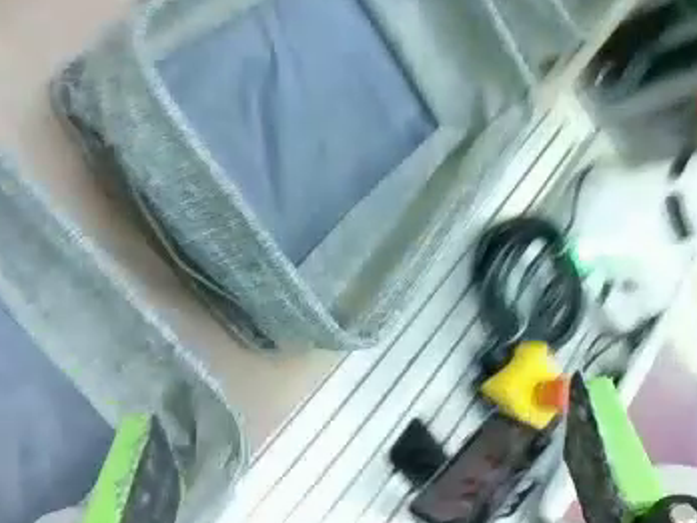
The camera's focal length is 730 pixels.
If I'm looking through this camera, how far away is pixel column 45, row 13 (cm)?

40.2

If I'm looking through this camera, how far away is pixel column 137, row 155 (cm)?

35.5

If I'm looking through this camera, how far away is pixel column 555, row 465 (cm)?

80.6

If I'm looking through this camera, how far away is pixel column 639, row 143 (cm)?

221.6

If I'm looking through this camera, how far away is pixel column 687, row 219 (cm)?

75.7

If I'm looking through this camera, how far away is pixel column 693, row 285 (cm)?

95.6

